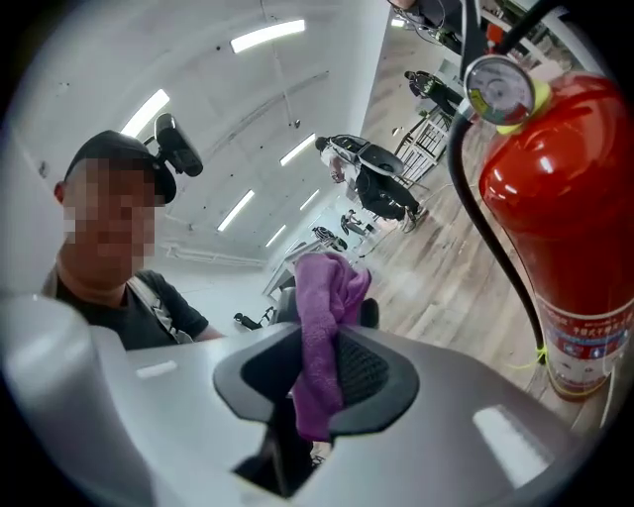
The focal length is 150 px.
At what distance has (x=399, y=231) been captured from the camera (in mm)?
1819

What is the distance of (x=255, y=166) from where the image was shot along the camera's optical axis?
3588 mm

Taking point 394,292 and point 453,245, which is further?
point 394,292

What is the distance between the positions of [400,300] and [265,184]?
495.5cm

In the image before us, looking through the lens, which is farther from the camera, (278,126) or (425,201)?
(278,126)

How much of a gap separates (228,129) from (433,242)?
3.587 meters

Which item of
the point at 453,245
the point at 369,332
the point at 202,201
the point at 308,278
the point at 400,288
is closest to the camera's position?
the point at 369,332

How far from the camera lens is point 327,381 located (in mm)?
80

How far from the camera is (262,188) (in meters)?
4.481

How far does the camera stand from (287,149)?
398.4 centimetres

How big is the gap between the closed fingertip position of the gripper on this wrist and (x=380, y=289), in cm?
109.3

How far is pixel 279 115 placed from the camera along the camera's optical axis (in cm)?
280.9

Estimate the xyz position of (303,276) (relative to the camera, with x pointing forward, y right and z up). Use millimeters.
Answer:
(104, -12, -20)

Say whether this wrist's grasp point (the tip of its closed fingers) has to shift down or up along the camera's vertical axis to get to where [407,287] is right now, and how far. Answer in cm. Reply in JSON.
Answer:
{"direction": "down", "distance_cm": 16.6}

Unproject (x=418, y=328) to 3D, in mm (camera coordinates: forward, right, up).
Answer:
(478, 374, -305)

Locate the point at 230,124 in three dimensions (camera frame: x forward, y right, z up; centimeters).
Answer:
(208.9, -170.3, 234.9)

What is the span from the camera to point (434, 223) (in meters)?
1.012

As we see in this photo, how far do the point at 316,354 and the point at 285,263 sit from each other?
121.1cm

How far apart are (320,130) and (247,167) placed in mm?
2609

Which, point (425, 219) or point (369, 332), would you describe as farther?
point (425, 219)

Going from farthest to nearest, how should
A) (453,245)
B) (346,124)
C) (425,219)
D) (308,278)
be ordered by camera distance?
1. (346,124)
2. (425,219)
3. (453,245)
4. (308,278)

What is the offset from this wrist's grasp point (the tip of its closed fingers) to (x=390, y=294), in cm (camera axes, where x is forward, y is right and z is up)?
(76.8, 44.6, -23.4)

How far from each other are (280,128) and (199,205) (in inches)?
109.95

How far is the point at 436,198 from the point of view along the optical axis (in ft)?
4.370

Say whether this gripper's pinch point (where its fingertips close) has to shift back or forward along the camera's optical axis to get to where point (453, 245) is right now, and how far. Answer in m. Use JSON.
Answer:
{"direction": "forward", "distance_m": 0.522}

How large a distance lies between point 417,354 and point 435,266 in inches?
32.06

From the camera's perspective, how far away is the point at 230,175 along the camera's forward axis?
123.99 inches
